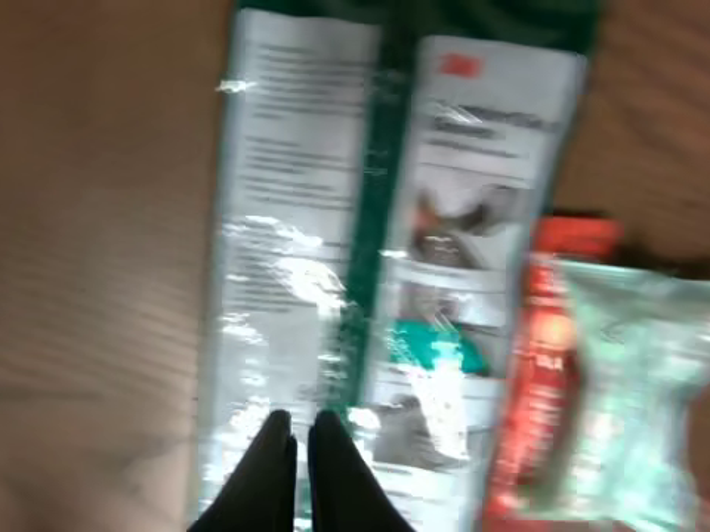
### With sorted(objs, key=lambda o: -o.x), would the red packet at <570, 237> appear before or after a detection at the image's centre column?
Before.

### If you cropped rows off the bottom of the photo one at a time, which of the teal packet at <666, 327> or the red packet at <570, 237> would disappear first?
The teal packet.

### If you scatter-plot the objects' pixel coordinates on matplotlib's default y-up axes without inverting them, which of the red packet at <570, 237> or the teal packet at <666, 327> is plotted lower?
The red packet.

